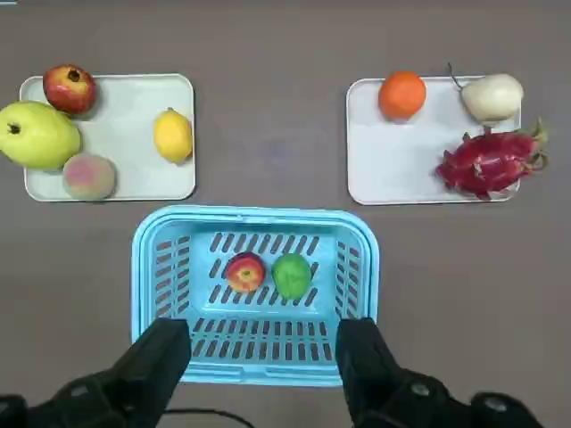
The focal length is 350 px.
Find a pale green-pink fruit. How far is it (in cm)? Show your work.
Position in the image: (87, 175)
Edge pixels: (89, 153), (89, 201)
Apparent size = 201 − 153 = 48 px
Real size ≈ 7.9 cm
Distance = focal length × real size ÷ apparent size = 350 × 7.9 ÷ 48 = 57.6 cm
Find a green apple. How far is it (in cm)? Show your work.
Position in the image: (291, 274)
Edge pixels: (291, 253), (291, 300)
Apparent size = 300 − 253 = 47 px
Real size ≈ 7.5 cm
Distance = focal length × real size ÷ apparent size = 350 × 7.5 ÷ 47 = 55.9 cm
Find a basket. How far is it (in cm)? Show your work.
Position in the image: (151, 267)
Edge pixels: (131, 291), (378, 300)
Apparent size = √((378 − 131)² + (300 − 291)²) = 247 px
Real size ≈ 32.2 cm
Distance = focal length × real size ÷ apparent size = 350 × 32.2 ÷ 247 = 45.6 cm
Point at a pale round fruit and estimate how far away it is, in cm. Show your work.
Position in the image: (492, 95)
Edge pixels: (483, 77), (505, 118)
Apparent size = √((505 − 483)² + (118 − 77)²) = 47 px
Real size ≈ 7.6 cm
Distance = focal length × real size ÷ apparent size = 350 × 7.6 ÷ 47 = 56.6 cm
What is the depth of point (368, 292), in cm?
45.3
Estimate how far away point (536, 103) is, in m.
0.607
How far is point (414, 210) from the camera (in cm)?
61.8
